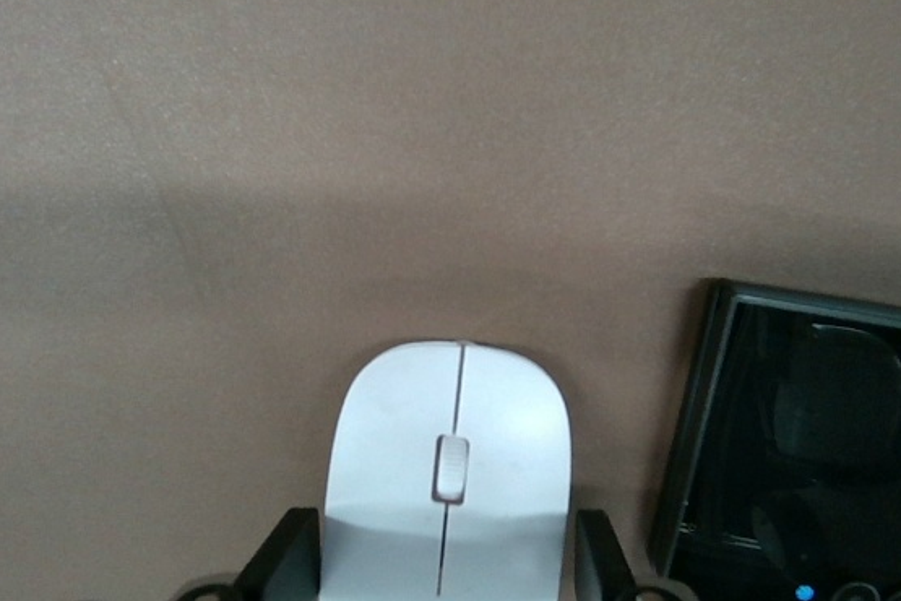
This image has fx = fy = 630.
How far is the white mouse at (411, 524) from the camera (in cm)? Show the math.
Real size ≈ 5.6 cm
Opposite edges: (326, 519), (564, 535)
Size in pixels = √((564 - 326)² + (535 - 519)²) = 239 px
Distance = focal length × real size / size in pixels = 630 × 5.6 / 239 = 14.8 cm
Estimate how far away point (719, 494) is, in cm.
15.5
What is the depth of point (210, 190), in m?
0.15
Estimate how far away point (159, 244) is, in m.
0.15
